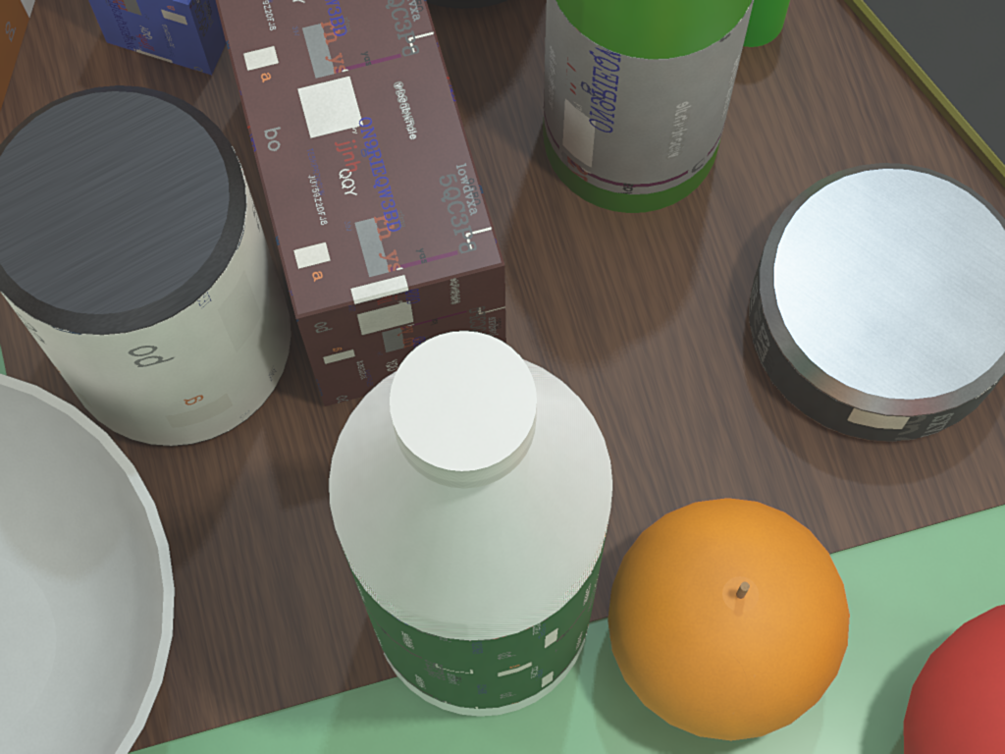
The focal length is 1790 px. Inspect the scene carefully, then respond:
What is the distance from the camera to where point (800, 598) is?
1.627ft

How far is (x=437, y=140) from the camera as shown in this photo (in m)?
0.52

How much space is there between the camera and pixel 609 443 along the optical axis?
575 millimetres

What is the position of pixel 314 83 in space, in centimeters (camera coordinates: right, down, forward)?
(-5.5, -8.6, 52.8)

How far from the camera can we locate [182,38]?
0.60 m

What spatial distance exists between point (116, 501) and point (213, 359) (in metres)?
0.06

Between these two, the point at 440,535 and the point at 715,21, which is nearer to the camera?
the point at 440,535

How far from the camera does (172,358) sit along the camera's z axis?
1.647 feet

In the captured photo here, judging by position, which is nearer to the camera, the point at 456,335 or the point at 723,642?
the point at 456,335

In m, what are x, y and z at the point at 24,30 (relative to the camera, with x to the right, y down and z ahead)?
(-0.167, -0.120, 0.624)

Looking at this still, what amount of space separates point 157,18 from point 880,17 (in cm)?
24.5

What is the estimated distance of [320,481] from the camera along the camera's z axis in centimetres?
57.2

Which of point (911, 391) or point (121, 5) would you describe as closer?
point (911, 391)

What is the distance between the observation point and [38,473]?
55.2 centimetres

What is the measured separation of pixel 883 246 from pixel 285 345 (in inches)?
7.53

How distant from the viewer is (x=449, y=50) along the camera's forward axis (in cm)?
62.2

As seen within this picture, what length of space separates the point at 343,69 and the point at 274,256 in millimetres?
90

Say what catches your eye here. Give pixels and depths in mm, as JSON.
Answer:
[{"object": "box", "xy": [365, 182], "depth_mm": 518}]
